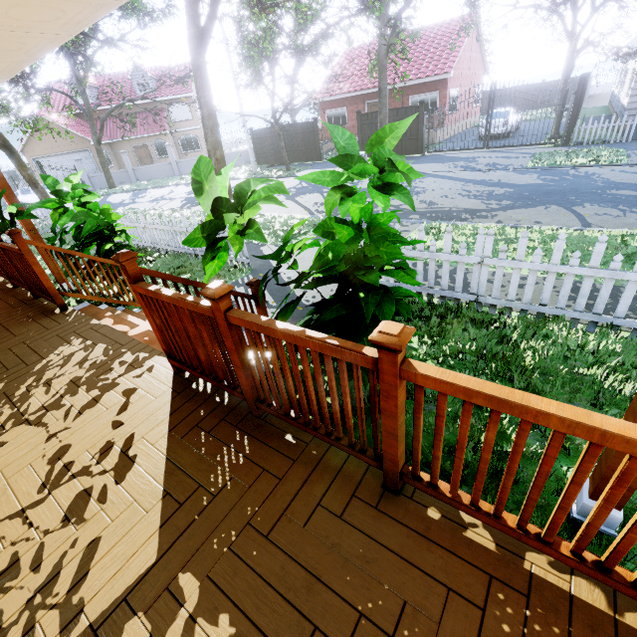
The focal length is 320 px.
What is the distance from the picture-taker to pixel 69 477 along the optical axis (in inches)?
86.0

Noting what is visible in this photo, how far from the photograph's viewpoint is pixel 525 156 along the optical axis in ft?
45.9

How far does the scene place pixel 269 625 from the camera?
1399 mm

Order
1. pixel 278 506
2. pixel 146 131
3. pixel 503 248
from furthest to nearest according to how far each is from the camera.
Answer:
pixel 146 131
pixel 503 248
pixel 278 506

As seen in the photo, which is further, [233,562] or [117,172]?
[117,172]

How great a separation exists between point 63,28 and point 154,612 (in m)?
4.47

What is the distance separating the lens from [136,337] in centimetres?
372

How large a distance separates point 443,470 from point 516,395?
1885 mm

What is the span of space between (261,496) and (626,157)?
16.6 m

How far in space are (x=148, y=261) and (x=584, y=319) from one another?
30.4 ft

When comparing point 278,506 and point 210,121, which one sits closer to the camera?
point 278,506

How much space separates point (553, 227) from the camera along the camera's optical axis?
23.0 ft

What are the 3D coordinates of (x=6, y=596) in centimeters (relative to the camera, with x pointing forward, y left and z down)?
(163, 160, 143)

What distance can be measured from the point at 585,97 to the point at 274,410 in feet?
132

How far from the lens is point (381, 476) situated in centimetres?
189

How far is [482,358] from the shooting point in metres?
3.68

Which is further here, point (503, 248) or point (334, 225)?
point (503, 248)

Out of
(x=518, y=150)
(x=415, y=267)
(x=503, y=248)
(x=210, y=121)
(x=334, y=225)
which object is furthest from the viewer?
(x=518, y=150)

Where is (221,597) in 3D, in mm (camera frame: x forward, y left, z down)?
(1506, 459, 1320)

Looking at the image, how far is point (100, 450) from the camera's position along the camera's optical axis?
2346 millimetres

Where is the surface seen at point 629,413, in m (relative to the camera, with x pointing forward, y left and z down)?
(1.81, -1.77, 0.54)

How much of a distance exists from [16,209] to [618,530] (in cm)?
833

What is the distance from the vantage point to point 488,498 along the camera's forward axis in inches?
88.7
